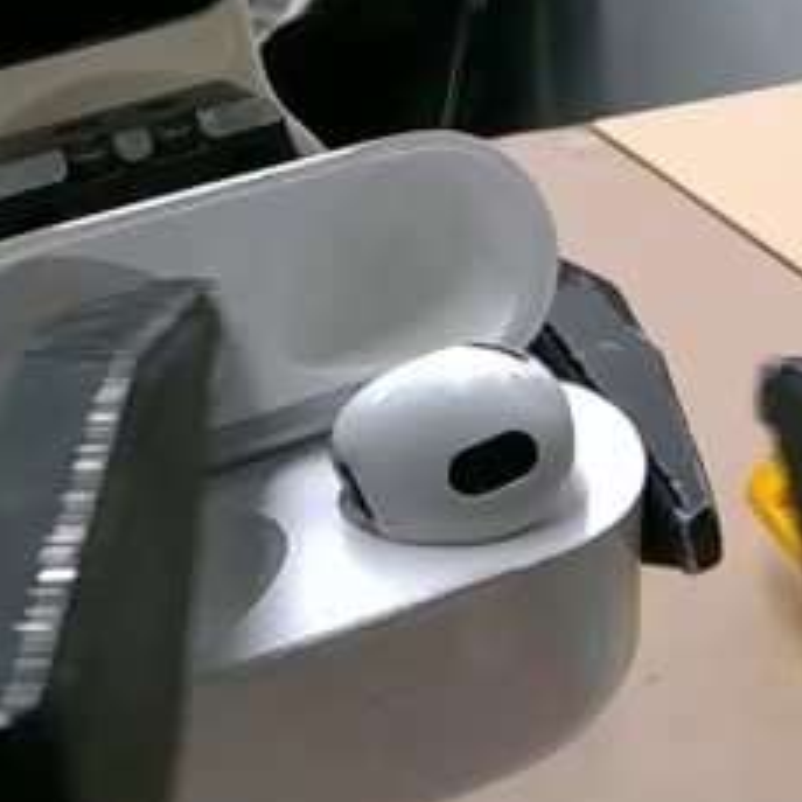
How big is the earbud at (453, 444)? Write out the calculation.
Actual size ~ 1.9 cm
Edge pixels: (334, 444), (572, 444)
Apparent size = 572 - 334 = 238 px
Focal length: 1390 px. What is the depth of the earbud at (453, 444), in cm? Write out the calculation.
Depth = focal length * actual size / apparent size = 1390 * 1.9 / 238 = 11.1 cm
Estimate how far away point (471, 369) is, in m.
0.109
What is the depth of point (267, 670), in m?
0.102
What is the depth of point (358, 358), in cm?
14.3
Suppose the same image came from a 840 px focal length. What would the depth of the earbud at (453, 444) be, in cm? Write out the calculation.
Depth = focal length * actual size / apparent size = 840 * 1.9 / 238 = 6.7 cm
